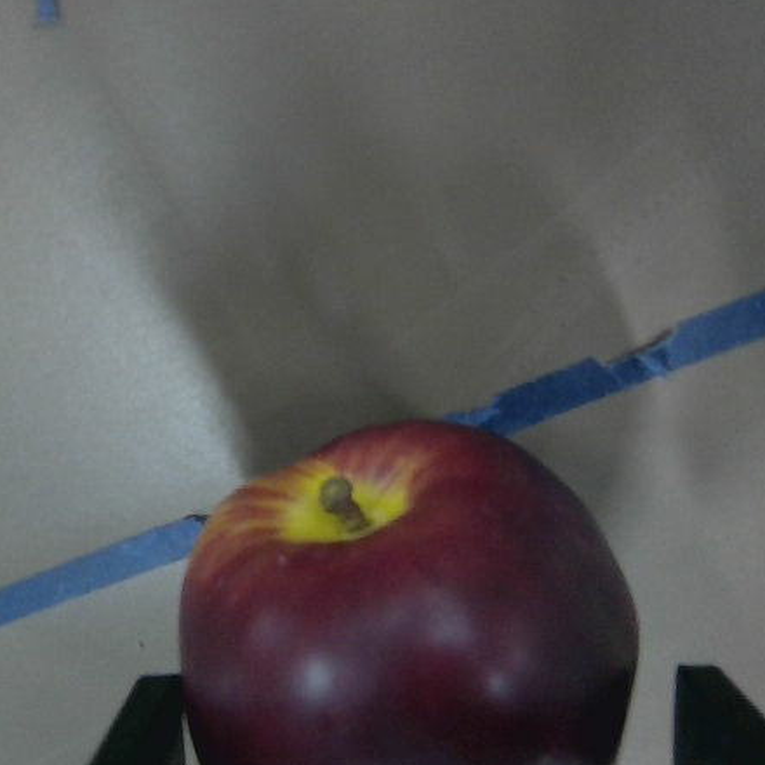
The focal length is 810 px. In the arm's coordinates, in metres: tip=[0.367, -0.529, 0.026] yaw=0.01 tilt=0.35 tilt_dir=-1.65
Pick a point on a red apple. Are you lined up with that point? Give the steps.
Red apple: pixel (407, 626)
Spot straight below the gripper: (419, 593)
Error right in the picture: about -0.005 m
Error up in the picture: about 0.044 m (measured parallel to the ground, though from here the point appears below the landing spot)
Picture right, in the arm's axes = (cos(yaw), sin(yaw)) = (cos(0.01), sin(0.01)) = (1.000, 0.010)
Picture up, in the arm's axes = (-sin(yaw), cos(yaw)) = (-0.010, 1.000)
Move = error right * picture right + error up * picture up = -0.005 * (1.000, 0.010) + 0.044 * (-0.010, 1.000) = (-0.005, 0.044) m
Target = tip + move = (0.367, -0.529) + (-0.005, 0.044) = (0.362, -0.485) m
Distance to move = sqrt((-0.005)^2 + 0.044^2) = 0.044 m
Lined up (within 0.02 m)? 0.044 >= 0.02, so no
